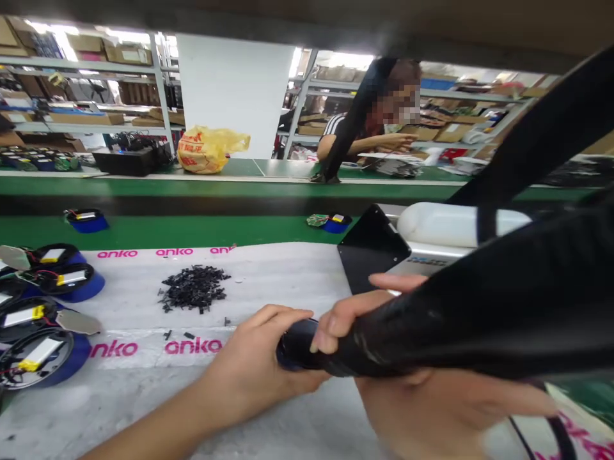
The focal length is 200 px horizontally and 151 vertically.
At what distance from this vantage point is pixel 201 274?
277mm

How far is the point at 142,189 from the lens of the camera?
53.1cm

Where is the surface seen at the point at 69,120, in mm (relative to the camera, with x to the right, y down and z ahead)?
(-1769, -1139, 1027)

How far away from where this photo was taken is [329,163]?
0.740m

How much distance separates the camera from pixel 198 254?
317 millimetres

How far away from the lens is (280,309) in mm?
235

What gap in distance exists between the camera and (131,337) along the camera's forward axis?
0.187 metres

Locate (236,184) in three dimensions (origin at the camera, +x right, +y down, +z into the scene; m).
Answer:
(-0.246, -0.220, 0.684)

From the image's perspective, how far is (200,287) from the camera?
0.854 ft

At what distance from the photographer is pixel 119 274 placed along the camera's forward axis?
0.236 meters

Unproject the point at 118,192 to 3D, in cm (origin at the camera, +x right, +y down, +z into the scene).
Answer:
(-59.2, -16.6, 49.1)

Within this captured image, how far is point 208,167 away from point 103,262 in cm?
52.4

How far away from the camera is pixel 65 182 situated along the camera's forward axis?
1.366 ft
